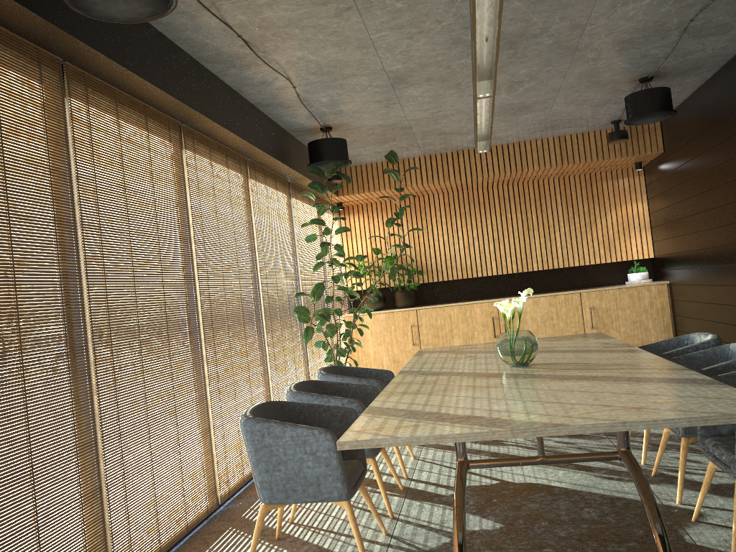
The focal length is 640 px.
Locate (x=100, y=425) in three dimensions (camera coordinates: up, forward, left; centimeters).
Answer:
(-85, 360, 151)

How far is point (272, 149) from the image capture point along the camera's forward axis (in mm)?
6610

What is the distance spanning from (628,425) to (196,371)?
3.28m

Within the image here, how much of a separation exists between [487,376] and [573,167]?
5.98m

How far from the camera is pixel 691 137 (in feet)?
25.2

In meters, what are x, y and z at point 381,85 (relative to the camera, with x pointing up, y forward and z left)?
(1.79, 6.01, -0.13)

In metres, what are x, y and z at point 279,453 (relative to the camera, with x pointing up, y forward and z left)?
(-1.00, 3.61, 0.50)

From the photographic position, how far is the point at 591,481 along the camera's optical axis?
186 inches

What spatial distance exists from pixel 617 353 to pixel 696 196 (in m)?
4.08

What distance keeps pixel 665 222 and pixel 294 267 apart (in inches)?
211

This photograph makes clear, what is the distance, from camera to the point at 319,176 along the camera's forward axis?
280 inches

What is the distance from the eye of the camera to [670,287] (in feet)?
30.3

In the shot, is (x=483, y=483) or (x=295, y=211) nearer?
(x=483, y=483)

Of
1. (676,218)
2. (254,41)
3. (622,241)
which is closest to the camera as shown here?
(254,41)

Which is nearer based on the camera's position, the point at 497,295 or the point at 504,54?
the point at 504,54

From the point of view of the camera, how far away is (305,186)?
8463mm

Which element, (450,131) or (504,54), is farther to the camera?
(450,131)

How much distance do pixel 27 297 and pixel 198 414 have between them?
194 cm

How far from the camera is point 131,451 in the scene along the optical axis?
12.7 feet

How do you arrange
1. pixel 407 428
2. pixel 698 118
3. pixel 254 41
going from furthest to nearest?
pixel 698 118 > pixel 254 41 > pixel 407 428

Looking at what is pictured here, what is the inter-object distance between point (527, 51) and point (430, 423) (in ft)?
12.6

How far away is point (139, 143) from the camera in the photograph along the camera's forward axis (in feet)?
14.4

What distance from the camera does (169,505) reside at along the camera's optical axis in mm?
4258
